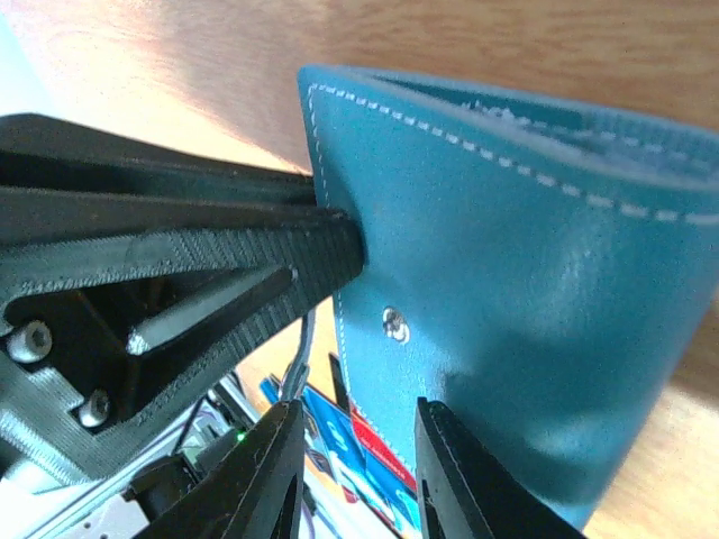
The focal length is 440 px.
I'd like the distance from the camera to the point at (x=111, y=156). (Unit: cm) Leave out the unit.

9.4

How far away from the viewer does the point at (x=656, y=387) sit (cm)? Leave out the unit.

6.3

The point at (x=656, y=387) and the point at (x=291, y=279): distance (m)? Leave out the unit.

0.067

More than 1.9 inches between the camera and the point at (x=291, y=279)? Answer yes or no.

Yes

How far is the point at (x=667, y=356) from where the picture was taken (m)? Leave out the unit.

0.058

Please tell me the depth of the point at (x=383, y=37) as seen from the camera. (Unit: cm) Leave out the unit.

8.1

